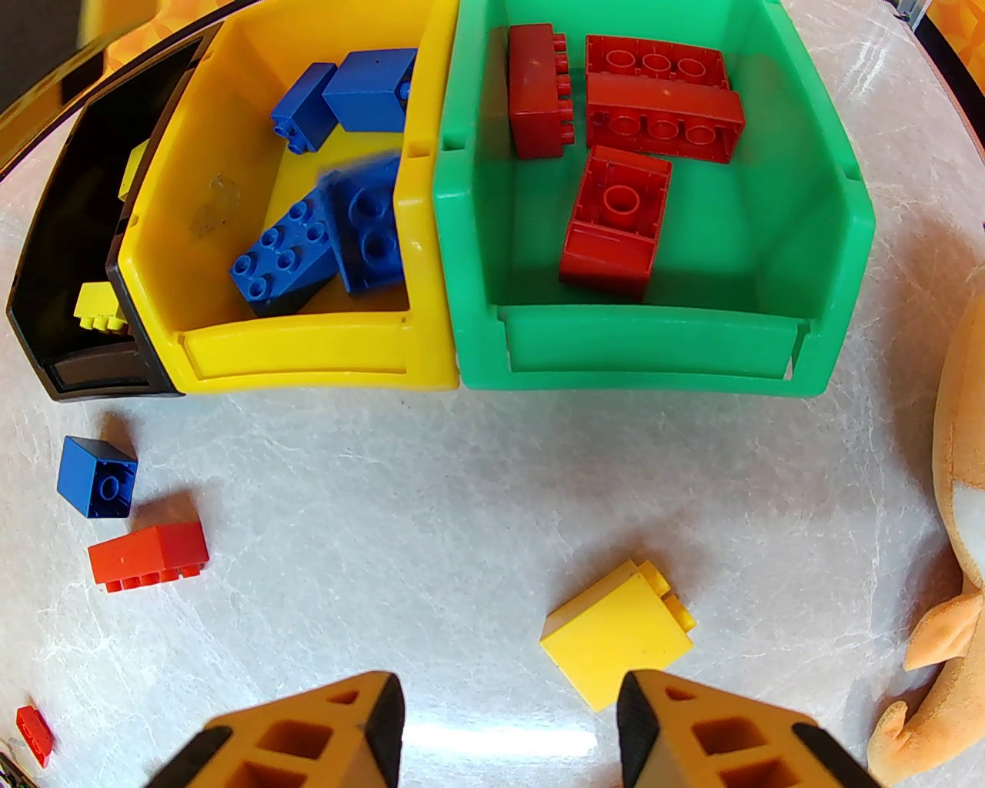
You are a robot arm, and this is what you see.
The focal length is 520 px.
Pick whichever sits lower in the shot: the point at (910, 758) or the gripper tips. The point at (910, 758) is lower in the shot.
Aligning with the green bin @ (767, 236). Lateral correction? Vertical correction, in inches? 3.9 in to the right and 2.8 in up, then it's aligned.
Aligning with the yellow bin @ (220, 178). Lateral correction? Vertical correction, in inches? 4.7 in to the left and 3.8 in up, then it's aligned.
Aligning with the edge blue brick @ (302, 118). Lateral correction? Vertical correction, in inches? 3.6 in to the left and 4.8 in up, then it's aligned.
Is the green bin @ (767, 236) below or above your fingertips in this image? The green bin @ (767, 236) appears above the fingertips in the image.
